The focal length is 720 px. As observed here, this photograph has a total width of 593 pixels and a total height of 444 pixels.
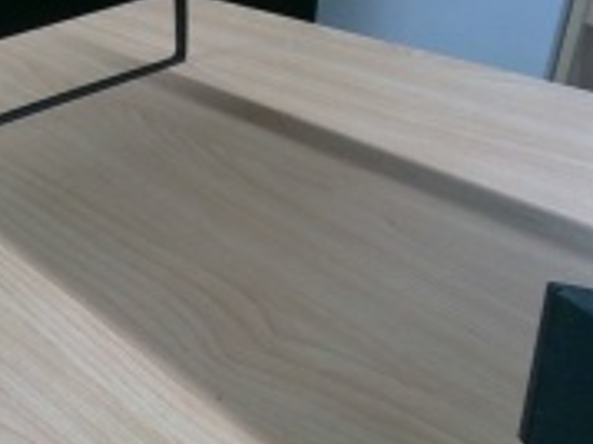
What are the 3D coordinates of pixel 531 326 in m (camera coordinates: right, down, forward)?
(0.077, 0.035, 0.257)

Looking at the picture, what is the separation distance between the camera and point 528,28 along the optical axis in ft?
5.222

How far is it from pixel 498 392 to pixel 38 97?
0.311 meters

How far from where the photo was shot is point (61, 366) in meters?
0.221

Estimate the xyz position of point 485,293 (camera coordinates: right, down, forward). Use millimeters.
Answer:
(65, 26, 272)

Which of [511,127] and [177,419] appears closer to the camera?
[177,419]

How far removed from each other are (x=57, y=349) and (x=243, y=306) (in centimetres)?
6.7

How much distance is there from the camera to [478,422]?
217 mm

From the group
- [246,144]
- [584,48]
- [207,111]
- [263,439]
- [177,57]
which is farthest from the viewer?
[584,48]

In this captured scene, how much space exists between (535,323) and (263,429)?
0.346 feet

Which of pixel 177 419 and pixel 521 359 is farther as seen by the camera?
pixel 521 359

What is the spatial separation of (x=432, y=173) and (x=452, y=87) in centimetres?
11.3

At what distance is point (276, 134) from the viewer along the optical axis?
381mm

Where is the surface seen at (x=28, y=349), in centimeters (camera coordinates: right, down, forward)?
(-8.9, 4.2, 22.7)

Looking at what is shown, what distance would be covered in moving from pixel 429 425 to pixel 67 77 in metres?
0.331

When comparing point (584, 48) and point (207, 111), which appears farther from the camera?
point (584, 48)

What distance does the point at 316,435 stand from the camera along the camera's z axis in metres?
0.207

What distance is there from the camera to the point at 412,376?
231 mm

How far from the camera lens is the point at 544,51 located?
1588 mm

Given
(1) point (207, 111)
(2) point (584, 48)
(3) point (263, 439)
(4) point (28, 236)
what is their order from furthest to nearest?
1. (2) point (584, 48)
2. (1) point (207, 111)
3. (4) point (28, 236)
4. (3) point (263, 439)

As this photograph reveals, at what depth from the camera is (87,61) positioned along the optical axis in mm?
471

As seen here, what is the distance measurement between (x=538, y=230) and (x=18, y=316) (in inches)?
8.15

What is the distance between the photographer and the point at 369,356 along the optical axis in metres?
0.238
